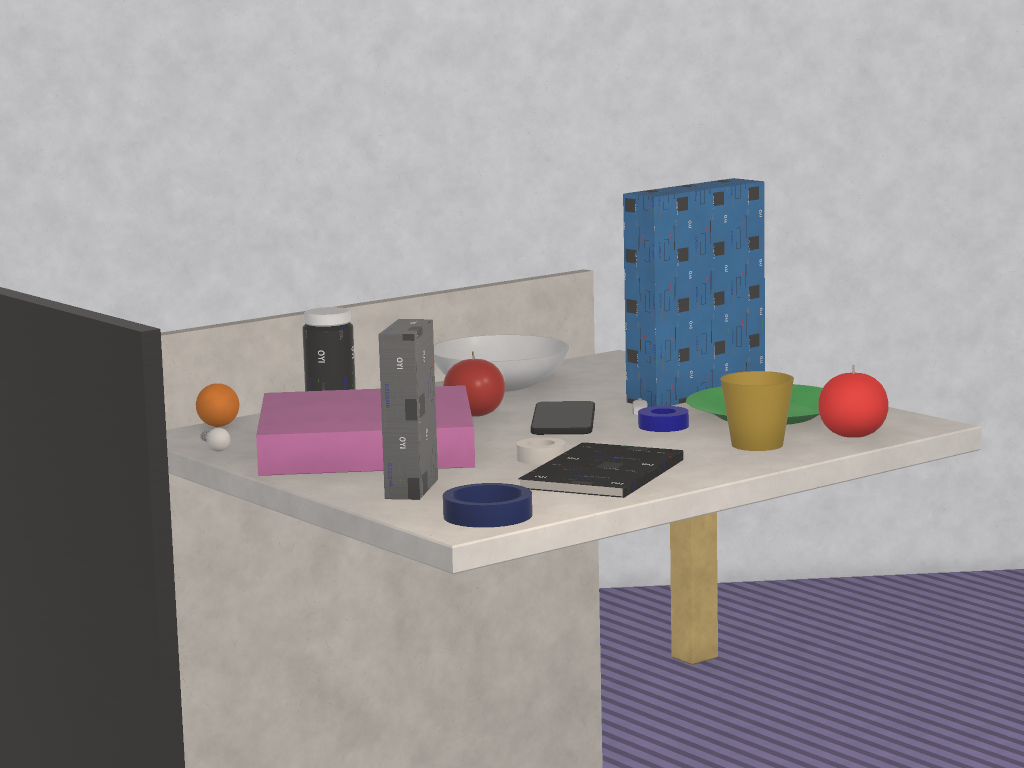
I need to know which is nearer the camera, the point at <388, 354> or the box at <693, 287>. Use a full sentence.
Answer:
In the depth comparison of the point at <388, 354> and the box at <693, 287>, the closer one is the point at <388, 354>.
distance camera the ball at <217, 405>
Tell me briefly.
Answer:
The ball at <217, 405> is at a depth of 2.98 meters.
How far does the camera sit from the point at <272, 243>? Use a full sentence.
Answer:
From where the picture was taken, the point at <272, 243> is about 5.19 meters away.
What's the camera's distance to the point at <209, 146>? Use a full sentence.
Answer:
Along the camera's viewing axis, the point at <209, 146> is 5.13 meters out.
Quick one: depth of the point at <1010, 402>? Use a full sentence.
Answer:
The camera is separated from the point at <1010, 402> by 5.38 meters.
distance from the ball at <217, 405> to the point at <209, 146>? Use a full sentence.
Answer:
The direct distance between the ball at <217, 405> and the point at <209, 146> works out to 2.24 meters.
